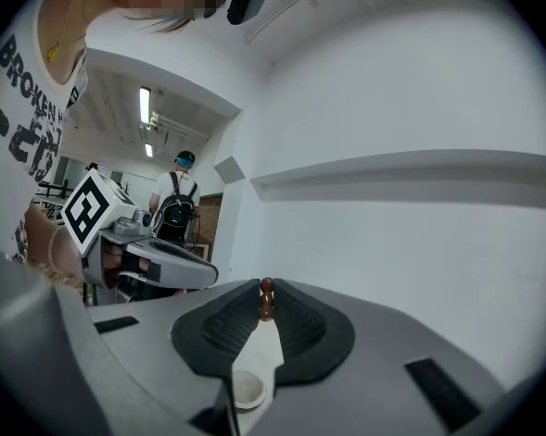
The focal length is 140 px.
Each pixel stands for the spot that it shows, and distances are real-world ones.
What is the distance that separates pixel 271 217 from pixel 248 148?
2.016 ft

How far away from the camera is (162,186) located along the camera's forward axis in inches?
42.10

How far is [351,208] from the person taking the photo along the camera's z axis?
67.9cm

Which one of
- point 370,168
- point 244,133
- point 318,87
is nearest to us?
point 370,168

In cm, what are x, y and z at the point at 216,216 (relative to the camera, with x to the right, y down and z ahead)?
(-83.2, -2.2, 196.3)

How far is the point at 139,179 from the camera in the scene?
4.40 m

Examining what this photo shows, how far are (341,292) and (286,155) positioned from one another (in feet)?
2.79

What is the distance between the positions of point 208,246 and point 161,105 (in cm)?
323.0

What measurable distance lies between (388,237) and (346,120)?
0.60m

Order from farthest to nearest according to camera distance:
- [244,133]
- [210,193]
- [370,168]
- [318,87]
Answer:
[210,193] → [244,133] → [318,87] → [370,168]

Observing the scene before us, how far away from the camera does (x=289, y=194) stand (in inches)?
39.36

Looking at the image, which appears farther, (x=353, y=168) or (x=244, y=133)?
(x=244, y=133)

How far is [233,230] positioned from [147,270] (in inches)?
39.80

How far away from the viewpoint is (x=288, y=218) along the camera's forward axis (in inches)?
38.29

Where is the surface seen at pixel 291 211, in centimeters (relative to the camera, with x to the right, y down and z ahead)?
(12.9, -4.5, 96.3)

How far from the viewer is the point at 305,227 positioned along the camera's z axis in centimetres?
86.6

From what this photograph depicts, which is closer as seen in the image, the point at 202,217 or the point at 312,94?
the point at 312,94

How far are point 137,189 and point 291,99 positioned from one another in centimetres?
683.6

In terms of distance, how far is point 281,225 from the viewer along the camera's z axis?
1012mm

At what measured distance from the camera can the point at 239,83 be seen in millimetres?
1052

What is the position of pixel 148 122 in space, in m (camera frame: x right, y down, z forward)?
(-2.808, -2.136, 2.079)

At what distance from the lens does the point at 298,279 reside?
0.83 meters
